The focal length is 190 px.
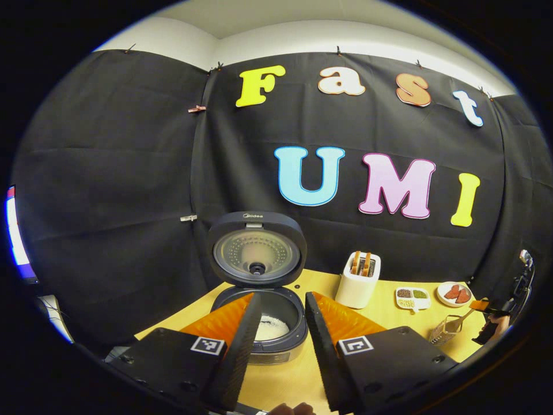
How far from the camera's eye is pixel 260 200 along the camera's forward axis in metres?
0.931

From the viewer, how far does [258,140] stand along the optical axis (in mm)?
901

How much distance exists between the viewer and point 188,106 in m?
0.869

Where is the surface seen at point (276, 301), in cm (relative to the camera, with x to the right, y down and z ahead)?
(-0.3, 28.3, 43.3)

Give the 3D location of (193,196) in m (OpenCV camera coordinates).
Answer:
(-0.480, -0.075, 0.992)

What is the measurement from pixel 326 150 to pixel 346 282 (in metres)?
0.626

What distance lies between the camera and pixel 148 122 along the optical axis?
662 mm

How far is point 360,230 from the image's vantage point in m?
0.781

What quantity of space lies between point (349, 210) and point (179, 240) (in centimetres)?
90.2

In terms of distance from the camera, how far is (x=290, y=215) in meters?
0.919

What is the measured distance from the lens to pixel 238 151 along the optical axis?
93.2 centimetres

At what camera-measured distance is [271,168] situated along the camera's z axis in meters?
0.906

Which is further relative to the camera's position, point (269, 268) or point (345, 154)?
point (345, 154)

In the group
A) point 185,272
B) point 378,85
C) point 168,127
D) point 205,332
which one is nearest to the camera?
point 205,332

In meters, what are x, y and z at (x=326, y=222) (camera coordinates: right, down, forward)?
(0.238, 0.082, 0.843)

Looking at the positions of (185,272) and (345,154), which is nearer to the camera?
(345,154)

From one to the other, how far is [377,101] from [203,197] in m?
1.081

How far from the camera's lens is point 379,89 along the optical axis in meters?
0.593

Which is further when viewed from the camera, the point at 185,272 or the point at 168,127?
the point at 185,272

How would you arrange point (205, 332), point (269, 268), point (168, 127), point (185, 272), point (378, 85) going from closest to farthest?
point (205, 332) < point (269, 268) < point (378, 85) < point (168, 127) < point (185, 272)

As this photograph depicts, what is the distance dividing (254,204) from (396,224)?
0.698 meters

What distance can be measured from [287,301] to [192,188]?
2.840 ft

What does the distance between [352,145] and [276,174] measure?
0.401 m
